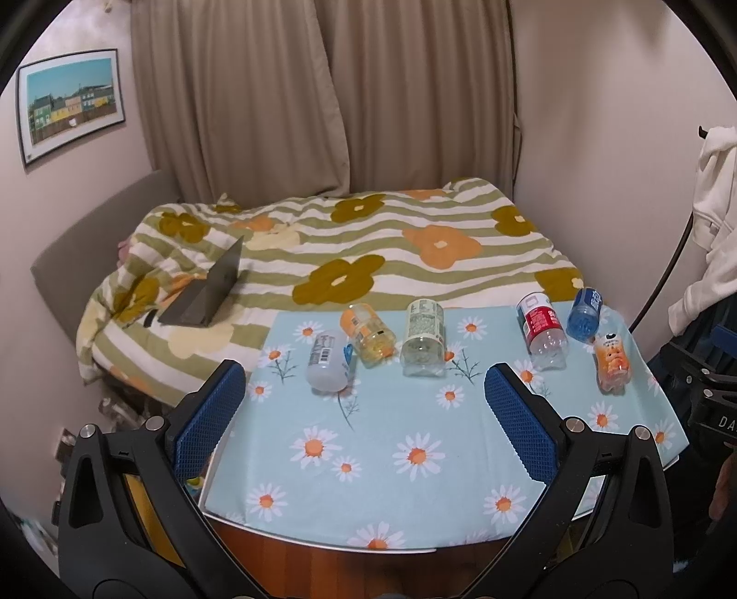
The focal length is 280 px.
Question: How far off is the flowered striped duvet at (369, 240) from whoever took this picture (inches)? Just the number.
Answer: 41.5

Question: Does the open laptop at (207, 290) lie beyond 60 inches of the camera? (Y/N)
Answer: N.

Question: Of pixel (564, 253) and the daisy-print tablecloth at (369, 461), which lies nearer to the camera?
Answer: daisy-print tablecloth at (369, 461)

Question: what is distance of pixel (515, 432) to the camera
(Unit: inches) Just the number.
Answer: 3.1

Question: Can you tell how far pixel (476, 312) is from the camera (inches)? Just the number.
Answer: 19.3

Question: What distance is pixel (393, 192) from the camera at (inches)? Just the number.
Answer: 57.9

Question: Estimate how far the daisy-print tablecloth at (369, 461) lies from the open laptop at (207, 290) in the physical scene. (Unit: inches) Just the number.
Answer: 26.2

